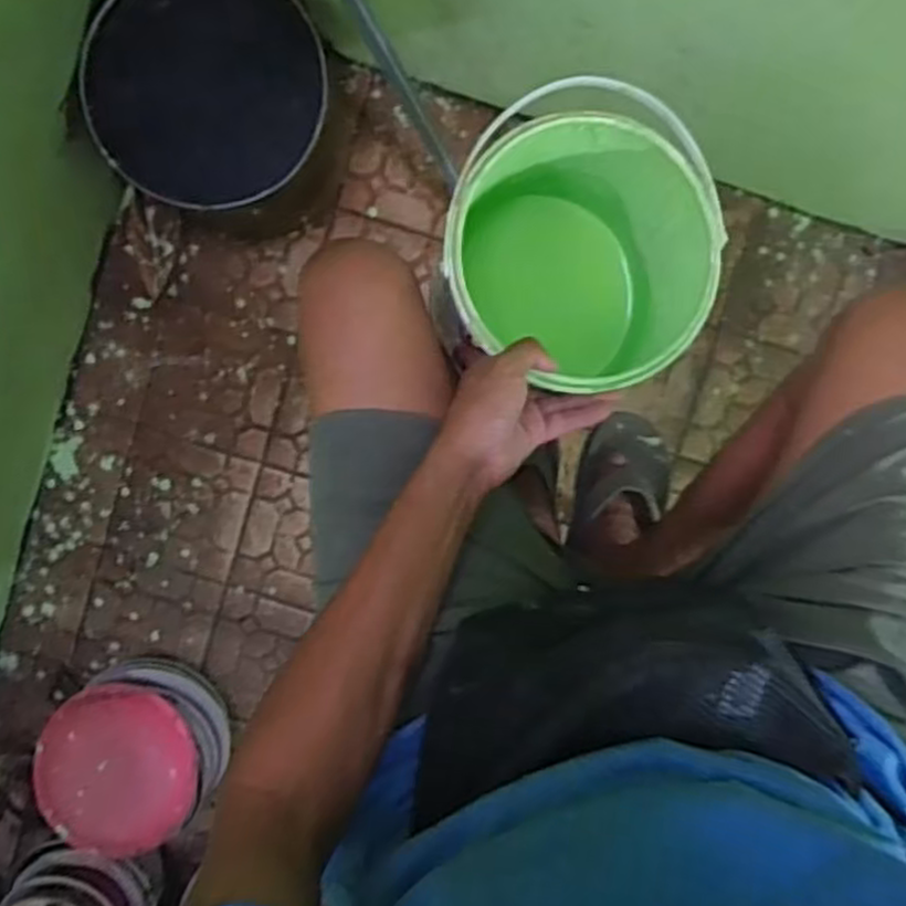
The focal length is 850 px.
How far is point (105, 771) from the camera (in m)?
1.16
